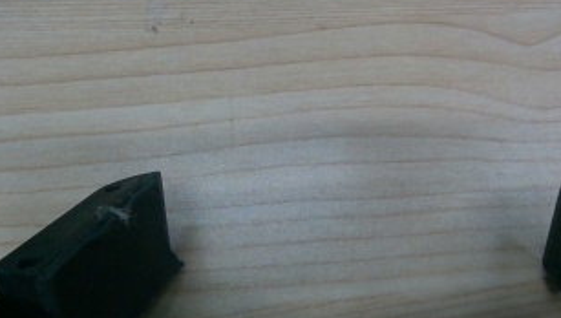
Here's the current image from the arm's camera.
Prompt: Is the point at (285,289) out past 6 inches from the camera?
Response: no

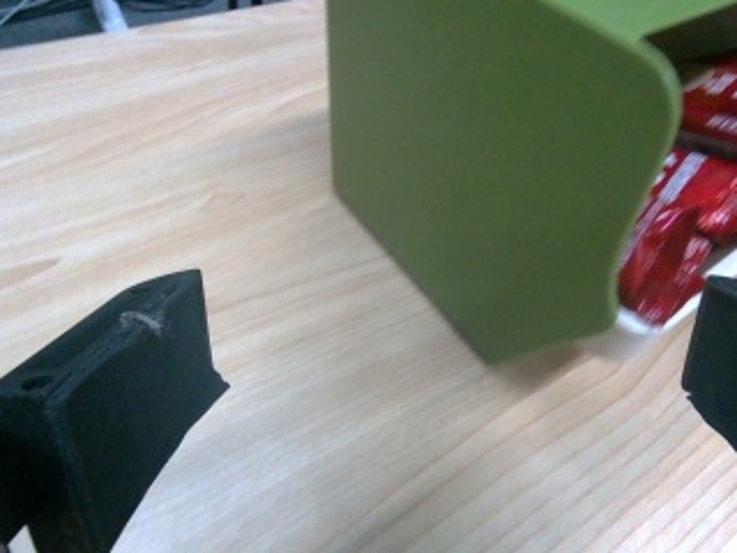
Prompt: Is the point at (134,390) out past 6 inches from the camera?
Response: no

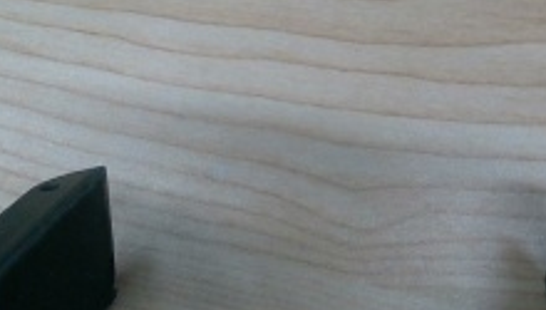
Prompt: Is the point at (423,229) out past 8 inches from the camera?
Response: no

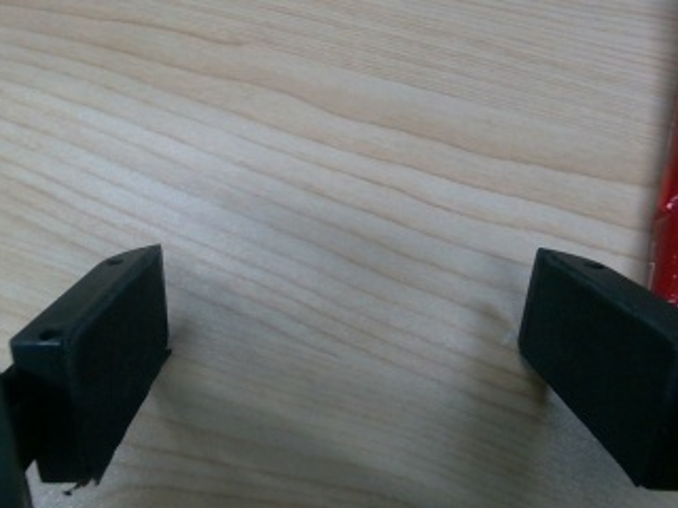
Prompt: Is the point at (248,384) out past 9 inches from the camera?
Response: no

